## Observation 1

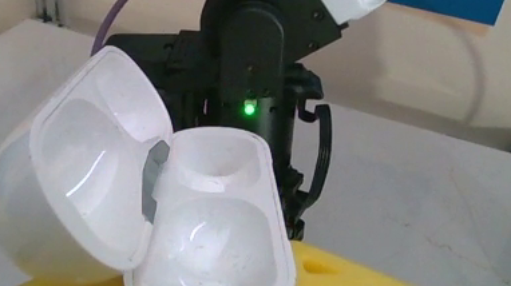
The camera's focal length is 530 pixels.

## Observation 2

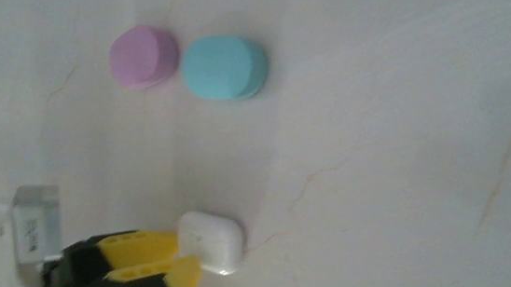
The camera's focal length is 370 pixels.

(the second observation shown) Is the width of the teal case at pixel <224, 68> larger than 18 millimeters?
Yes.
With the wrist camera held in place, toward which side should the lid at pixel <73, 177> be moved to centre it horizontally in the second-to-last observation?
Right.
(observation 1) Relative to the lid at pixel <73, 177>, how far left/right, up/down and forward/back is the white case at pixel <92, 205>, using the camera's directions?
Right 3 millimeters, down 4 millimeters, back 0 millimeters.
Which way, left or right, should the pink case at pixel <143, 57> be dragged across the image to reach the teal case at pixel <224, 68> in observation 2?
Right.
